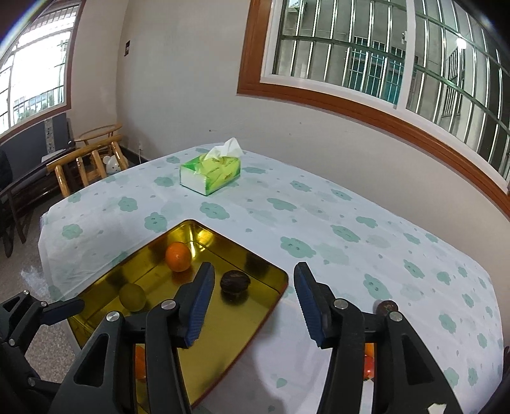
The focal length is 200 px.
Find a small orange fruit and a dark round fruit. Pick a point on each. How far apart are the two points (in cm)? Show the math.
Small orange fruit: at (178, 256), depth ≈ 24.5 cm
Dark round fruit: at (234, 282), depth ≈ 23.4 cm
Gap in the image plane ≈ 8.3 cm
Depth gap = 24.5 − 23.4 = 1.1 cm
Straight-line distance = √(gap in the image plane² + depth gap²) = √(8.3² + 1.1²) = 8.4 cm
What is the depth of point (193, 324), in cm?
7.0
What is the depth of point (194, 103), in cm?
106.9
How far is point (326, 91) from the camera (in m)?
0.651
